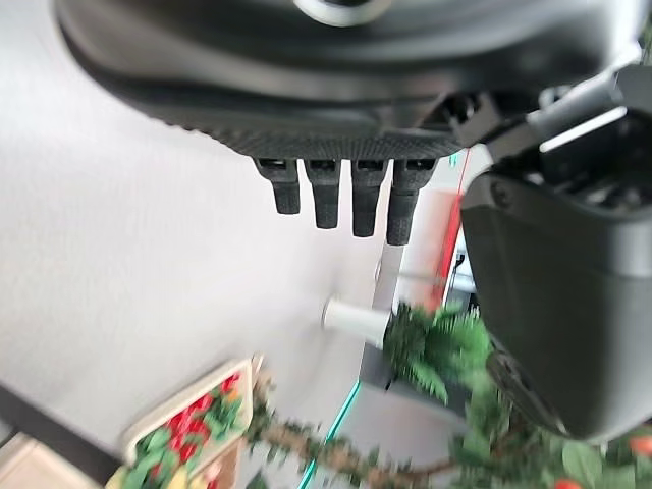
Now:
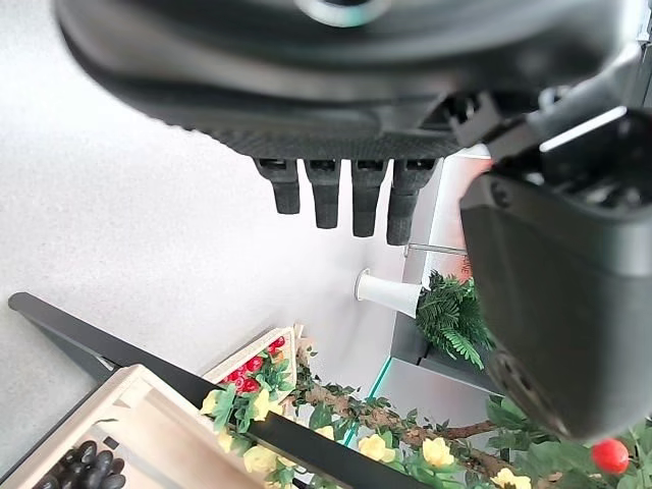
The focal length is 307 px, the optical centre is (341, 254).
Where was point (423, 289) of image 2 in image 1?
[391, 317]
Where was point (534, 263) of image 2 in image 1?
on the gripper
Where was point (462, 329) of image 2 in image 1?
[428, 358]
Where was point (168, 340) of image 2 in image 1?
[102, 380]
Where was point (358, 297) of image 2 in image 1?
[325, 324]
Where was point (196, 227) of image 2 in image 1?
[143, 254]
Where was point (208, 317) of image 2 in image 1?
[152, 352]
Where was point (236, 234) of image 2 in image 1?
[191, 261]
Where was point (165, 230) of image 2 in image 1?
[106, 257]
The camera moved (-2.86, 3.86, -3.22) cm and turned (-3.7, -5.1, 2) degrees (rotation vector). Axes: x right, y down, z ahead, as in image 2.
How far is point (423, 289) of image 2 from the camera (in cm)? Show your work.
In image 1: (391, 317)
Lens distortion: small
With the camera's turn undone = (391, 317) rotated by (3.7, 5.1, -2) degrees = (421, 295)
Disparity in y = 295 − 289 = 6 px, too small to triangulate
Estimated depth ≈ 184.0 cm
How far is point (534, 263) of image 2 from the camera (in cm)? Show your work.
In image 1: it moves with the camera, so can't triangulate
Estimated depth ≈ 6.7 cm
